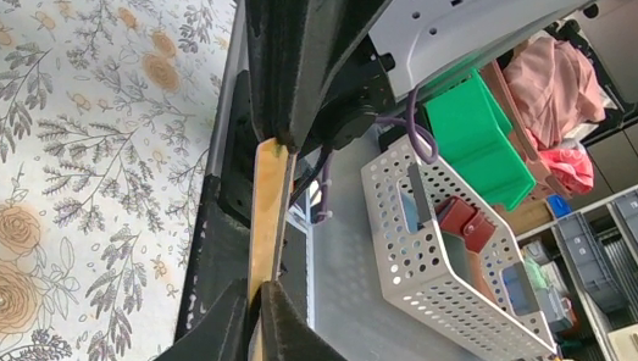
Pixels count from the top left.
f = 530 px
sensor-to-pixel (587,265) distance: 150.9 inches
sensor-to-pixel (164,307) distance: 12.7 inches
sensor-to-pixel (59,99) distance: 13.4 inches
